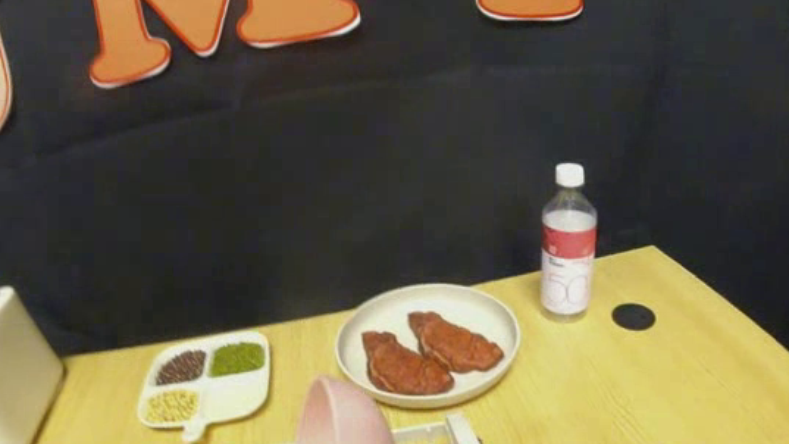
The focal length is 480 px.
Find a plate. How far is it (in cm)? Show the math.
Pixel: (469, 306)
Opposite edges: (335, 346), (517, 346)
Apparent size = 517 - 335 = 182 px
Real size ≈ 19.7 cm
Distance from the camera = focal length × real size / apparent size = 480 × 19.7 / 182 = 52.0 cm
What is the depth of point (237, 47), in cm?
50.0
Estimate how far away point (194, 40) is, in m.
0.49
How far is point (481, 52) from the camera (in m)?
0.51
